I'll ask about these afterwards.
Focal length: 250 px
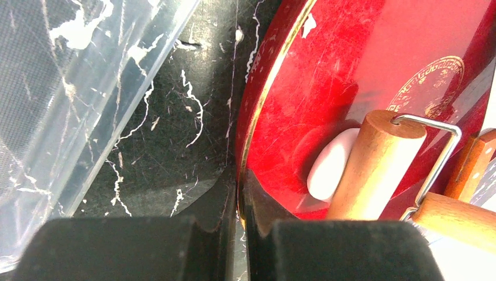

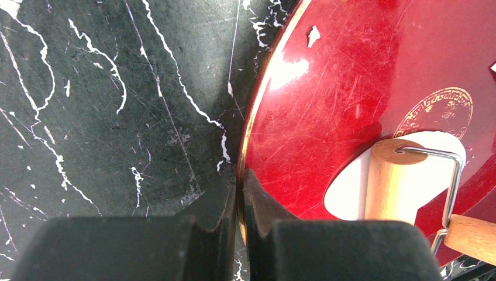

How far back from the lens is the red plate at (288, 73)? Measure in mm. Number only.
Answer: 125
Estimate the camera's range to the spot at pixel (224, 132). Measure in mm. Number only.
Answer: 137
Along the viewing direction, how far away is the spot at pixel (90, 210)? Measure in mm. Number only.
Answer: 136
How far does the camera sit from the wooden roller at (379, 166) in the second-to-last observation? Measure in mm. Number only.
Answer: 137
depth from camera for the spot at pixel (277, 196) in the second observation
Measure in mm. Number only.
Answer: 164
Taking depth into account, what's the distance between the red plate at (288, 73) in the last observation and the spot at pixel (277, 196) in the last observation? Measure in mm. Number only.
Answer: 79
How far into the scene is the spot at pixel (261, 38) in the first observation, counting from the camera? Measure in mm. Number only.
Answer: 106
